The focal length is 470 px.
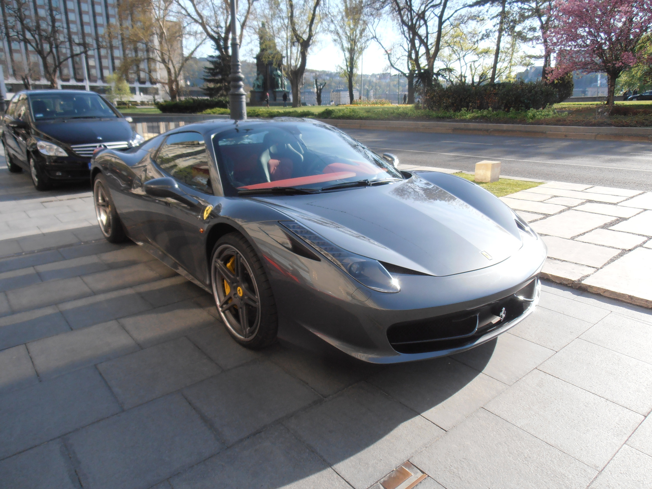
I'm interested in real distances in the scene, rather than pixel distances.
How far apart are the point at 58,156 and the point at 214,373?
258 inches

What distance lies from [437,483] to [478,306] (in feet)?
2.68

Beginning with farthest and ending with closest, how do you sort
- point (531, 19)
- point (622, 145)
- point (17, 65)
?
point (17, 65)
point (531, 19)
point (622, 145)

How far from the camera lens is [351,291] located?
84.4 inches

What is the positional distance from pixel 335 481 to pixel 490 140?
48.8 ft

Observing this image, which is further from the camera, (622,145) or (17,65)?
(17,65)

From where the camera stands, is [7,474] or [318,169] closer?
[7,474]

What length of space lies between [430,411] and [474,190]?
70.7 inches

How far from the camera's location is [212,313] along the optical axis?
11.1ft

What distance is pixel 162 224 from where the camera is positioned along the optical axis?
11.9 feet

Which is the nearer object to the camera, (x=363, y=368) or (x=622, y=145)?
(x=363, y=368)

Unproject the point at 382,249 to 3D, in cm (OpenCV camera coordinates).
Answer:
(29, 3, 238)

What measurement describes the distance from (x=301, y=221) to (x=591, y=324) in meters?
2.07

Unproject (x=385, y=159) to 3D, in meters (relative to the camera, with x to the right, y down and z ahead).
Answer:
(0.54, -0.78, 4.23)

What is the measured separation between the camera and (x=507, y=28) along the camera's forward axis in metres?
27.1

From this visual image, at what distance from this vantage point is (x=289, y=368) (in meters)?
2.65

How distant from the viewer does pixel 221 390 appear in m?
2.45

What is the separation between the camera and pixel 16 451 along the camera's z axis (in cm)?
203

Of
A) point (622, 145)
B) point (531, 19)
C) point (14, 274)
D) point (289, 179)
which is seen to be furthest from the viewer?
point (531, 19)

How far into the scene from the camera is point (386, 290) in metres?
2.14

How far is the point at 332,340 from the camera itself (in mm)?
2256

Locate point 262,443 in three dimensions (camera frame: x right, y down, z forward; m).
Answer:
(-0.28, 0.88, 2.05)

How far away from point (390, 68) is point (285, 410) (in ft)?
139
